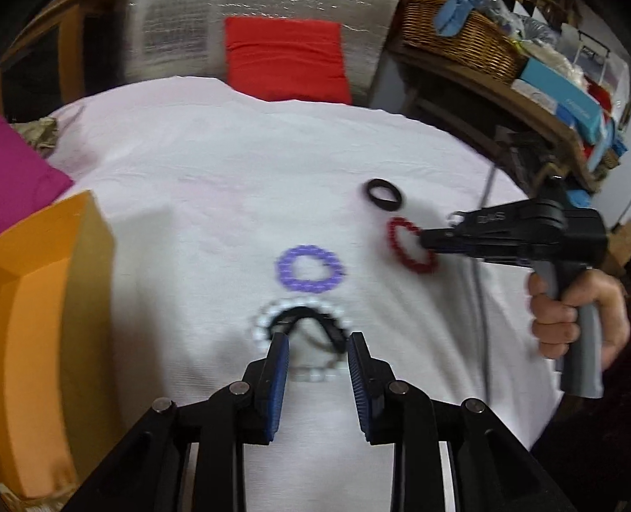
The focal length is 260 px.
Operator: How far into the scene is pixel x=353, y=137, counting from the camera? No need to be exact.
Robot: 0.41 m.
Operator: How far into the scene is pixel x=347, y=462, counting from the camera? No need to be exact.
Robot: 0.12 m.
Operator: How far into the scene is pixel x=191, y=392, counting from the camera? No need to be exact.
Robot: 0.13 m.
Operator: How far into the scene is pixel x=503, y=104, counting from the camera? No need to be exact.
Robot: 0.49 m.
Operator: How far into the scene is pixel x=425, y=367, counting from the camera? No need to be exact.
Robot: 0.17 m.
